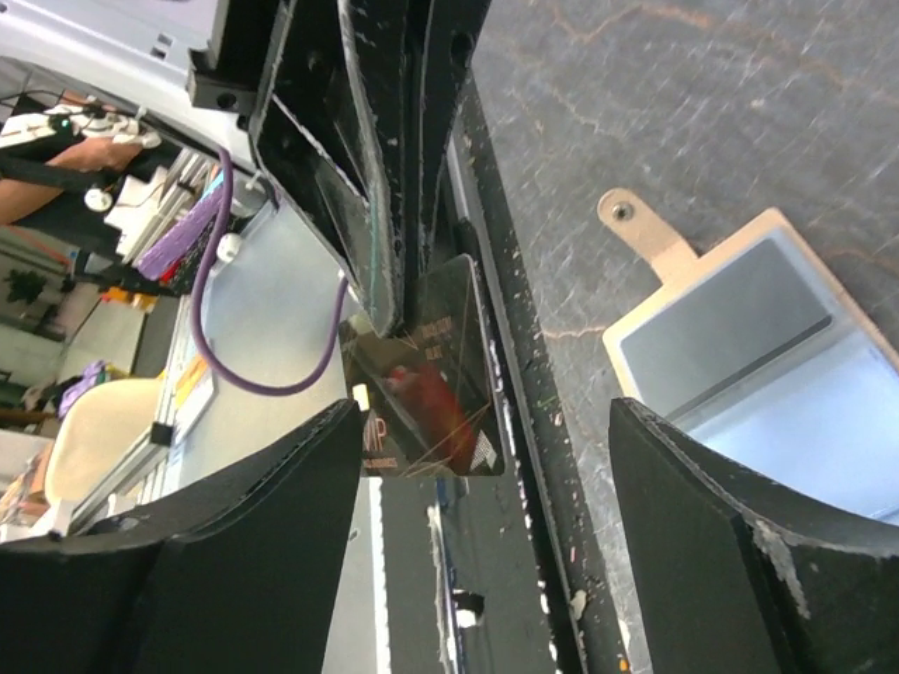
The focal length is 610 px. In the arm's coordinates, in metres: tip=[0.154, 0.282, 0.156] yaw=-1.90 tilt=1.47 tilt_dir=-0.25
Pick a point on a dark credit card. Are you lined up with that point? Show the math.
Dark credit card: at (420, 382)
Going straight down, the gripper lands at: (727, 525)
Error right in the picture ≈ -0.028 m
Error up in the picture ≈ 0.019 m
Picture right, in the arm's axes = (cos(yaw), sin(yaw)) = (cos(-1.90), sin(-1.90)) = (-0.323, -0.946)
Picture up, in the arm's axes = (-sin(yaw), cos(yaw)) = (0.946, -0.323)
Move = error right × picture right + error up × picture up = -0.028 × (-0.323, -0.946) + 0.019 × (0.946, -0.323) = (0.027, 0.020) m
New position = tip + move = (0.154, 0.282) + (0.027, 0.020) = (0.181, 0.302) m
Distance to move = √(0.027² + 0.020²) = 0.034 m
Lined up (within 0.02 m)? 0.034 ≥ 0.02, so no
